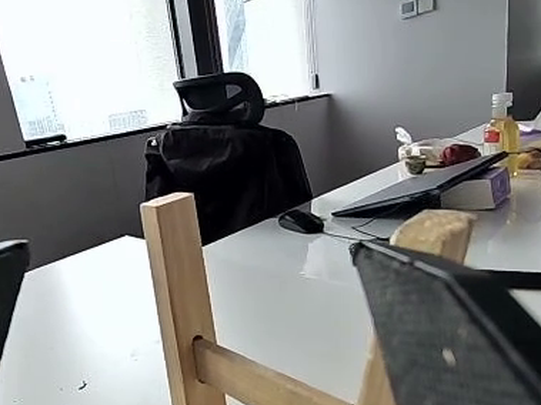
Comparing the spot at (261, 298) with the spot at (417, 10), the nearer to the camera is the spot at (261, 298).
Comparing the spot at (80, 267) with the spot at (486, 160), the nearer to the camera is the spot at (80, 267).
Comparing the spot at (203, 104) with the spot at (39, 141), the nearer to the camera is the spot at (203, 104).
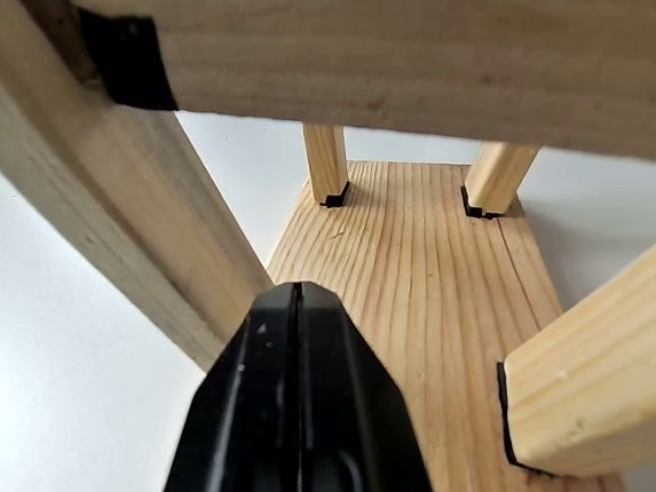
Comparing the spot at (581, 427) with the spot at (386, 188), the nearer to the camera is the spot at (581, 427).
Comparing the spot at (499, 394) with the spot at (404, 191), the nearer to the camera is the spot at (499, 394).
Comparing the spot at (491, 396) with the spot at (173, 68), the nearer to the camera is the spot at (173, 68).
